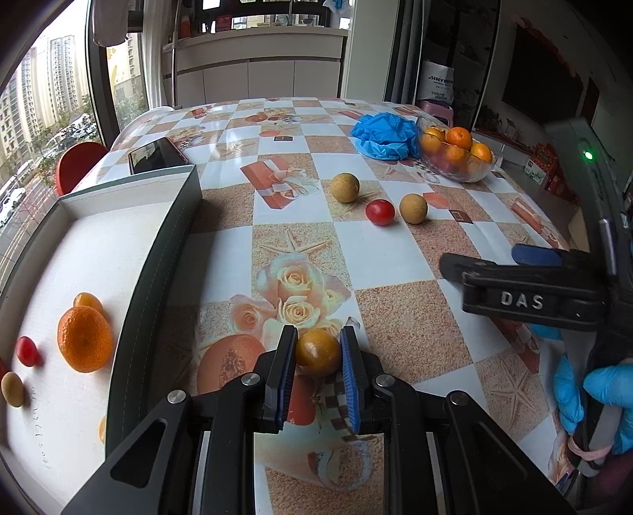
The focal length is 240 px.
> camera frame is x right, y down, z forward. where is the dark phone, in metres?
-0.221, -0.160, 0.256
